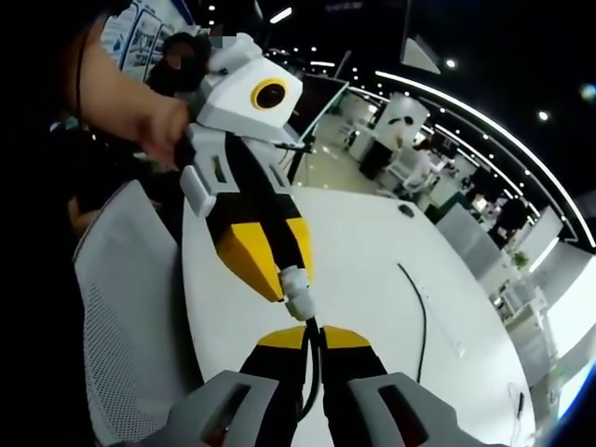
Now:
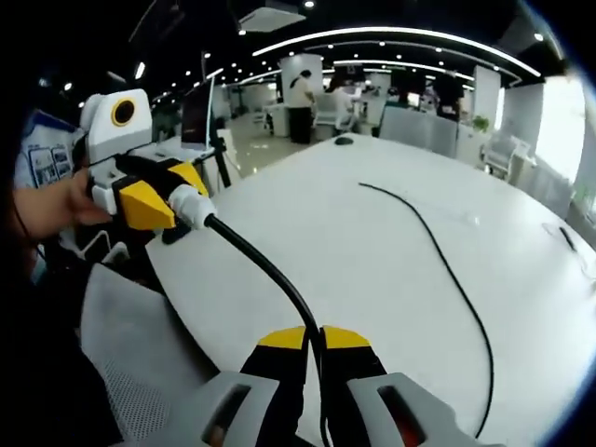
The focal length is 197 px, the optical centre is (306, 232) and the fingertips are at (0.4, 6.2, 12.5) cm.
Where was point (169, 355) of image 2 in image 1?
[153, 304]
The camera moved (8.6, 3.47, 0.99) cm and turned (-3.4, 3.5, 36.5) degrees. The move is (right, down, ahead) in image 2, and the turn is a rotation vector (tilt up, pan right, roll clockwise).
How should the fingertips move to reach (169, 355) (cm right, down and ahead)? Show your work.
In image 1: (153, 304)
Lens distortion: too large to triangulate
Estimated depth ≈ 20.4 cm
Right of the camera ≈ -21.2 cm
Down from the camera ≈ 19.0 cm
From the fingertips = (right, down, depth) − fingertips = (-21.2, 19.0, 20.4) − (0.4, 6.2, 12.5) = (-21.6, 12.8, 7.9) cm
Is that point where the fingertips would close? no
